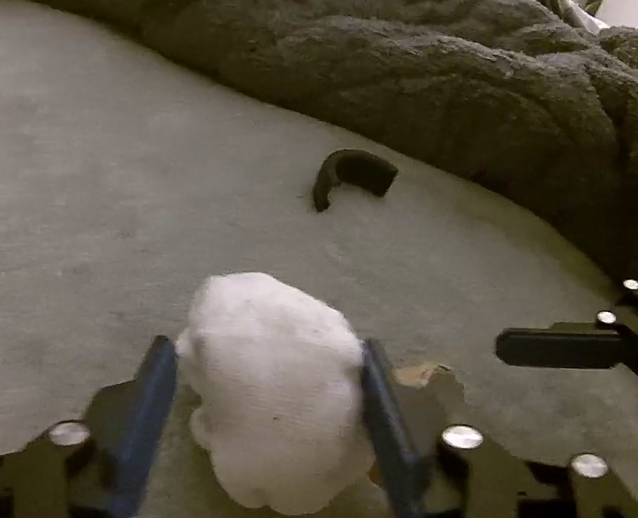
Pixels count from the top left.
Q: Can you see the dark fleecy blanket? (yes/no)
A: yes
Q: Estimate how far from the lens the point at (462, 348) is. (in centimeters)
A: 19.8
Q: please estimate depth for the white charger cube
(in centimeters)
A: not found
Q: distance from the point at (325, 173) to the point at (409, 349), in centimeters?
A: 9.4
